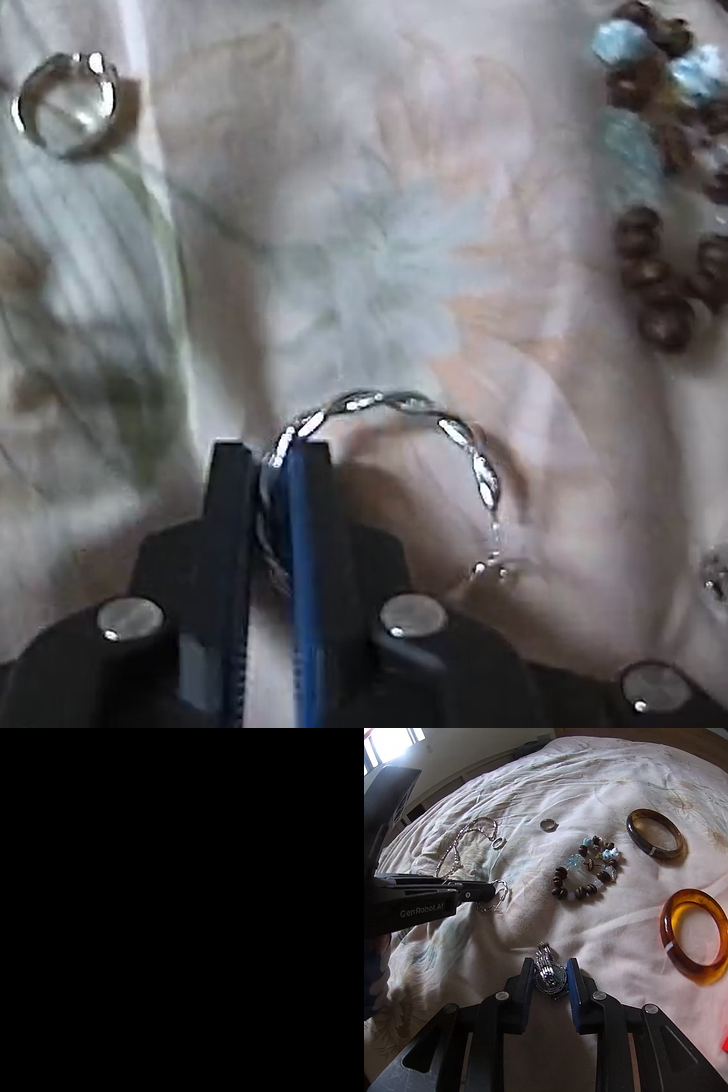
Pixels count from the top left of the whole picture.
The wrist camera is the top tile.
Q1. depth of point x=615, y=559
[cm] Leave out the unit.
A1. 13.0

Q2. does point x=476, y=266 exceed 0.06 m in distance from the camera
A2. yes

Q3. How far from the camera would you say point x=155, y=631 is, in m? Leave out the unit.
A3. 0.080

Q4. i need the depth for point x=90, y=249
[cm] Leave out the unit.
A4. 12.1

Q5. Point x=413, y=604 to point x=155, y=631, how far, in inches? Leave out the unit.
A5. 1.1

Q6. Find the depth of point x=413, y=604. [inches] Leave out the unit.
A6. 3.4

